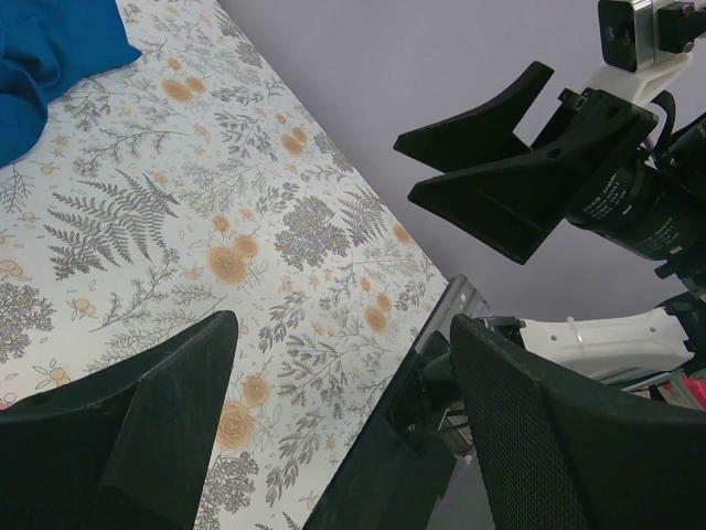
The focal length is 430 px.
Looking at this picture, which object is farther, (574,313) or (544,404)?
(574,313)

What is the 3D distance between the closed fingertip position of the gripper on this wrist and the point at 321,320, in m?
0.380

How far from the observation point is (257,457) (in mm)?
387

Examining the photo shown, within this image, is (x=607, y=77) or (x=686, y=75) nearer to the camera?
(x=607, y=77)

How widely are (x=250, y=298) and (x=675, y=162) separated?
15.11 inches

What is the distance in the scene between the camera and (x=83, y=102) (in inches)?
18.12

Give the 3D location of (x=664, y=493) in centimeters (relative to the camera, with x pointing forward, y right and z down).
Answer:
(5.4, 4.0, 2.8)

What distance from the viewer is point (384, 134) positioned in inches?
30.08

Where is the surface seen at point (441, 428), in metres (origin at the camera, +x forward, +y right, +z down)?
(0.553, 0.125, 0.205)

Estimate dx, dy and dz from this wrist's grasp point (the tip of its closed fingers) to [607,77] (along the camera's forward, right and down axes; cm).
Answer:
(11.0, 16.1, -13.4)

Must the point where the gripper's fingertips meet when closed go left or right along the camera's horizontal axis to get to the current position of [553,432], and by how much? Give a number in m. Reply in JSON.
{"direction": "right", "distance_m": 0.038}

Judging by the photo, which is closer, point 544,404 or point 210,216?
point 544,404

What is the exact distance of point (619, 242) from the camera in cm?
30.0

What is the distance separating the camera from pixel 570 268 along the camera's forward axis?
72.4 centimetres

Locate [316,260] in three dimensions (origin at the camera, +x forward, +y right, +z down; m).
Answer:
(0.576, -0.037, -0.012)

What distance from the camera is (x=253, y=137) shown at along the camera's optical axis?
2.045 ft

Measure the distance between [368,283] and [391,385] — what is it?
0.495 feet

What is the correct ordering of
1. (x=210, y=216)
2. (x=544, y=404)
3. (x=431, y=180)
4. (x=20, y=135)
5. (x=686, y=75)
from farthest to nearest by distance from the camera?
(x=686, y=75) > (x=210, y=216) > (x=20, y=135) > (x=431, y=180) > (x=544, y=404)

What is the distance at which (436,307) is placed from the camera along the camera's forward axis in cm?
71.2

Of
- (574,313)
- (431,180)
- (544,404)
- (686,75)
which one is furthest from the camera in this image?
(574,313)

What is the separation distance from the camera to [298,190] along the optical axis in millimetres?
627

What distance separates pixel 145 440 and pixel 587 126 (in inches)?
9.90

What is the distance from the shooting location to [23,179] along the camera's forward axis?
0.377 meters

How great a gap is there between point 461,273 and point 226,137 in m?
0.481

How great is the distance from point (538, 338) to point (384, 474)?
0.759ft

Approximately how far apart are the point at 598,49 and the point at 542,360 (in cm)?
65.8

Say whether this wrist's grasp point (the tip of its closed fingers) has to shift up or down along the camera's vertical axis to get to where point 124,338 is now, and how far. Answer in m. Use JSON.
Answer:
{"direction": "down", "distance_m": 0.041}
